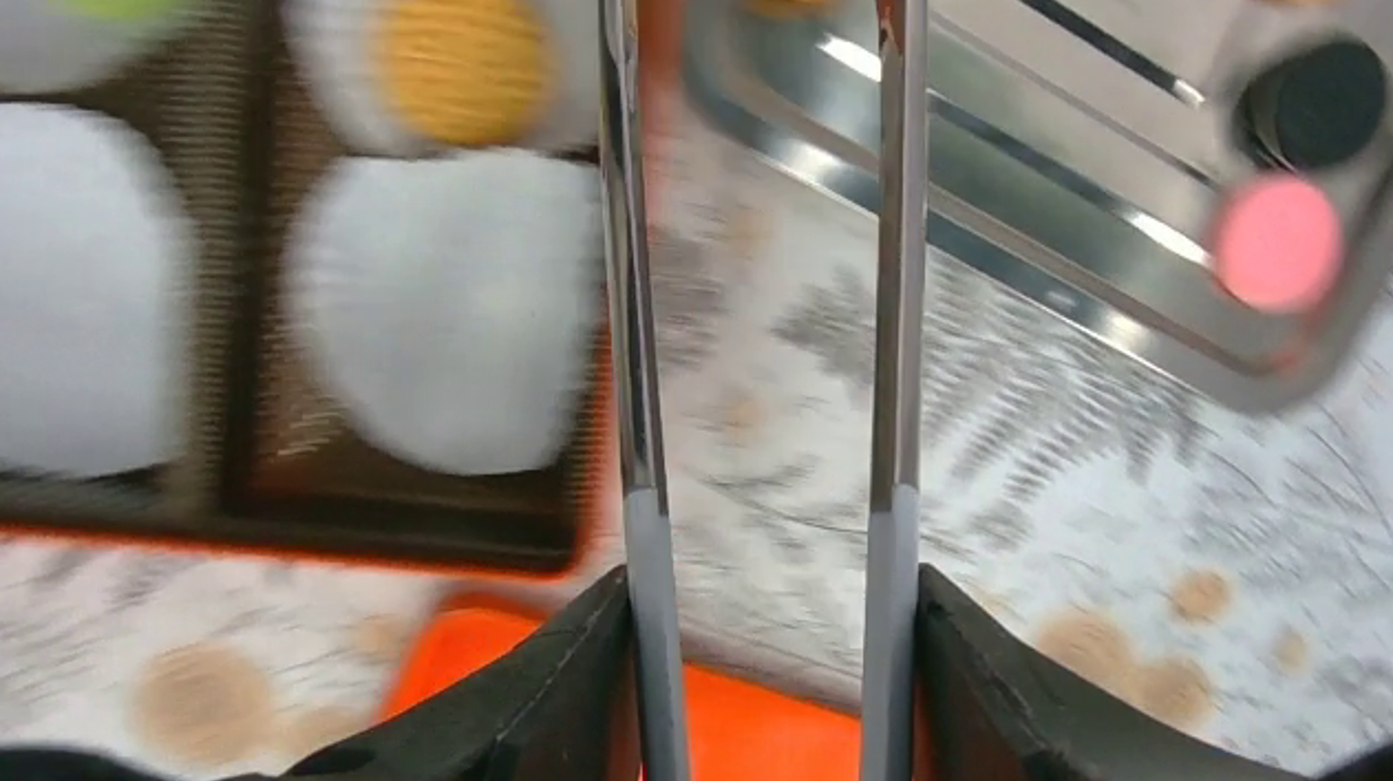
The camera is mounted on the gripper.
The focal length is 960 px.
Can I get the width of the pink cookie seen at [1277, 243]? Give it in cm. 4.8 cm
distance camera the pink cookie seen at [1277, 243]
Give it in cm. 32.4 cm
